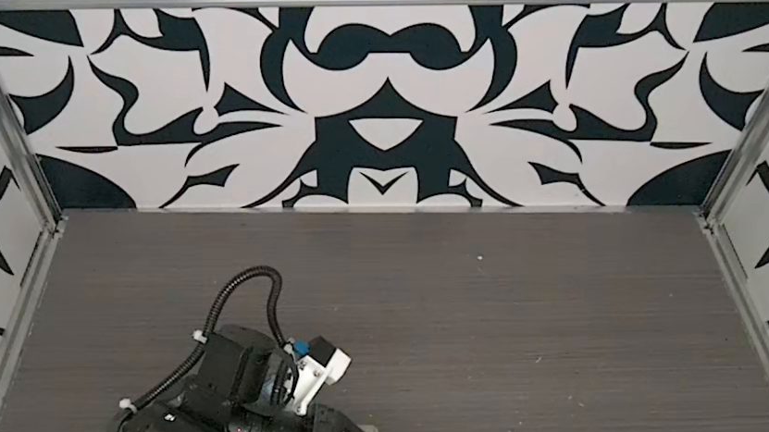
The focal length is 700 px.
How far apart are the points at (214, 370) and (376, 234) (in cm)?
63.7
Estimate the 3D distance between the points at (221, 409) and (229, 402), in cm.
1.1
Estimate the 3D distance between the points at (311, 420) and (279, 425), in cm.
3.1
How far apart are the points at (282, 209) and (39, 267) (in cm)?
43.5
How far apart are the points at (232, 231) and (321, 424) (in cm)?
60.2
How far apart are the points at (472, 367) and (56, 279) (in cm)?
70.9
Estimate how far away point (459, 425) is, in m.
0.973
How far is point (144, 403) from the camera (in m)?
0.642
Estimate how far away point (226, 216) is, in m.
1.256
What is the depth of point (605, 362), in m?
1.047
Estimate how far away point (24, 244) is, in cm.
123.7
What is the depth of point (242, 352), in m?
0.639
